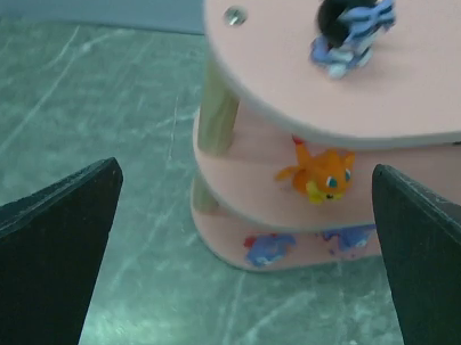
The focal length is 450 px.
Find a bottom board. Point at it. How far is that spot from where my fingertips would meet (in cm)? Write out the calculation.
Where the fingertips would meet: pixel (244, 171), depth ~ 14.9 cm
Bottom board: pixel (244, 245), depth ~ 53.5 cm
Forward = object depth - fingertip depth = 53.5 - 14.9 = 38.6 cm
Right of the fingertips ~ -1.5 cm
Down from the fingertips ~ 13.5 cm
Distance = sqrt(forward**2 + right**2 + down**2) = sqrt(38.6**2 + (-1.5)**2 + 13.5**2) = 40.9 cm
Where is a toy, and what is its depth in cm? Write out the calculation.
Pixel: (350, 15)
Opposite edges: (317, 12), (392, 25)
Apparent span = sqrt((392 - 317)**2 + (25 - 12)**2) = 76 px
Physical span ~ 4.0 cm
Distance = focal length * physical span / apparent span = 450 * 4.0 / 76 = 23.7 cm
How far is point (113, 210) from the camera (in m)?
0.145
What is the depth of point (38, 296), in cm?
9.7
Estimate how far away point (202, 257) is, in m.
0.548
